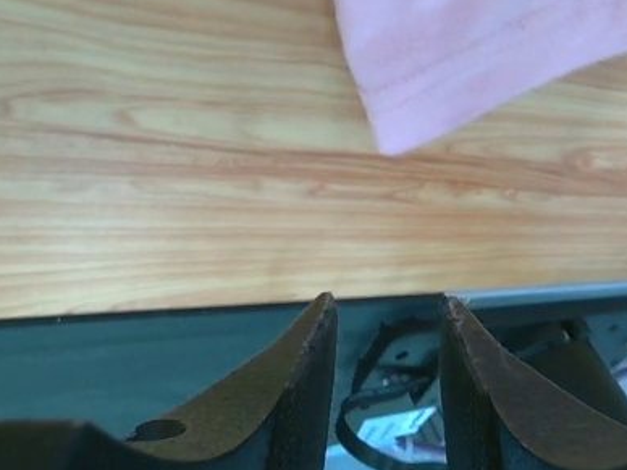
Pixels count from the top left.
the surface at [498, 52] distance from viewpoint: 16.5 centimetres
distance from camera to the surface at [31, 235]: 17.2 centimetres
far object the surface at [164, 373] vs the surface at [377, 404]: the surface at [377, 404]
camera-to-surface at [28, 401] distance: 21.8 centimetres
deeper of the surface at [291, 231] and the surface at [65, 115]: the surface at [291, 231]
